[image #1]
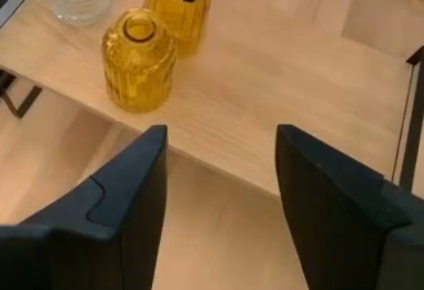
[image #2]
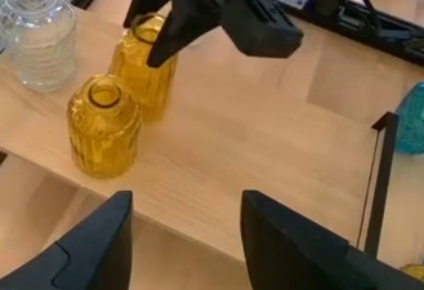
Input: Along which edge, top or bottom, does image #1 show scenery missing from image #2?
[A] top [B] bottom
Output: B
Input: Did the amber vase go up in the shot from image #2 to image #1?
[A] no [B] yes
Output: B
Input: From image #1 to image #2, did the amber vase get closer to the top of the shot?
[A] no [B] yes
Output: A
